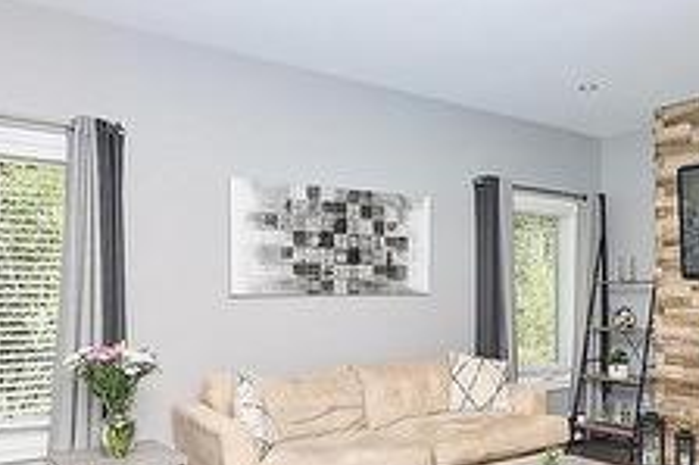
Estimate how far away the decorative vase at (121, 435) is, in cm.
325.8
